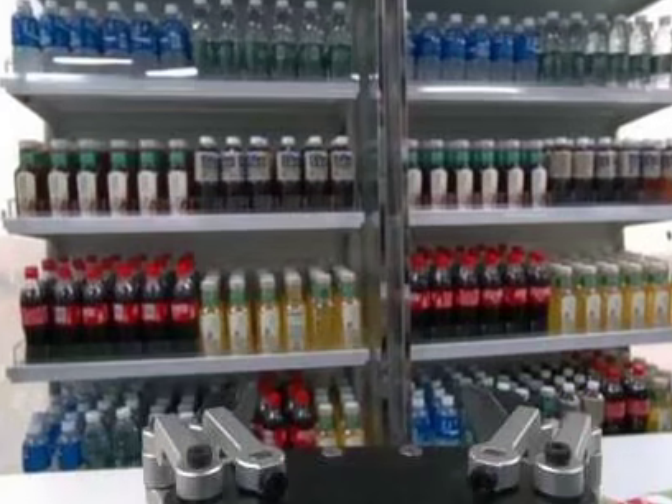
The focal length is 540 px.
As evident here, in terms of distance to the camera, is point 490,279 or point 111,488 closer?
point 111,488

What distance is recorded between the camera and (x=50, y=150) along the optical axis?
128.0cm

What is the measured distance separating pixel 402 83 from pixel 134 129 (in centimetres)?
78.1

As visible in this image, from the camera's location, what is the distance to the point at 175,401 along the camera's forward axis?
57.54 inches

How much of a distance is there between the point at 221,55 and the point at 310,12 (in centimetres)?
26.0

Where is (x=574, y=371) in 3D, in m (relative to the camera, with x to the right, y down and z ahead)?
(0.723, 0.363, 1.638)

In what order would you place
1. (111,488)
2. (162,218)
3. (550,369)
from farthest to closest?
1. (550,369)
2. (162,218)
3. (111,488)

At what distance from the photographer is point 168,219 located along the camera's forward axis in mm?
1302

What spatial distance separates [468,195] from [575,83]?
49.1 centimetres

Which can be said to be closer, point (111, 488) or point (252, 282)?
point (111, 488)

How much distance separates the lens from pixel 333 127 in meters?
1.617

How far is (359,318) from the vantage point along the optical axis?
1414mm

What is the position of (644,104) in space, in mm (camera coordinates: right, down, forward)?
(904, -431, 1588)

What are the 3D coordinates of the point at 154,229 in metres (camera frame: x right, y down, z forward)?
(-0.443, -0.054, 1.310)

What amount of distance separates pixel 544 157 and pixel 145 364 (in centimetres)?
120.0

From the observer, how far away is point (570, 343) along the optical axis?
1475 mm

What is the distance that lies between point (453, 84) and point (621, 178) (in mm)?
566

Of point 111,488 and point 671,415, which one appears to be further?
point 671,415

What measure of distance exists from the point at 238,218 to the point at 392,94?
0.478 meters

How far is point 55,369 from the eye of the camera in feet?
4.098

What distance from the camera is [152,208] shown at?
1.334 metres

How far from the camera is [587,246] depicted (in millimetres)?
1865

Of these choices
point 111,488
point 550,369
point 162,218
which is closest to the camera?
point 111,488
